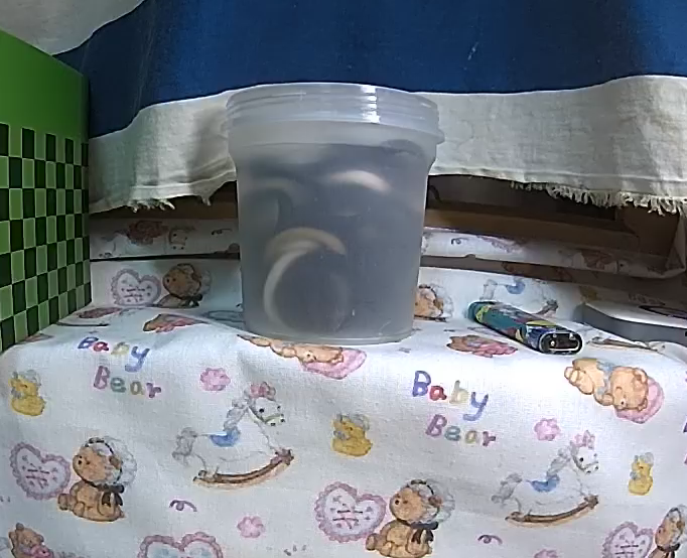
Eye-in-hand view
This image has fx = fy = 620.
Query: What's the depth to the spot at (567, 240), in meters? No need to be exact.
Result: 0.36 meters
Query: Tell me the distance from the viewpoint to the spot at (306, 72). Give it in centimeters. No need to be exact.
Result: 30 centimeters
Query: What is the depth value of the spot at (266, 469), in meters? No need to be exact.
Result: 0.23 meters
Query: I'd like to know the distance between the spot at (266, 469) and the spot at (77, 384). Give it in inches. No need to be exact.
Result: 3 inches
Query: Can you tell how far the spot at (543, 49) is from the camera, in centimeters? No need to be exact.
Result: 29 centimeters
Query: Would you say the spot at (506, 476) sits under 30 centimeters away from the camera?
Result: yes
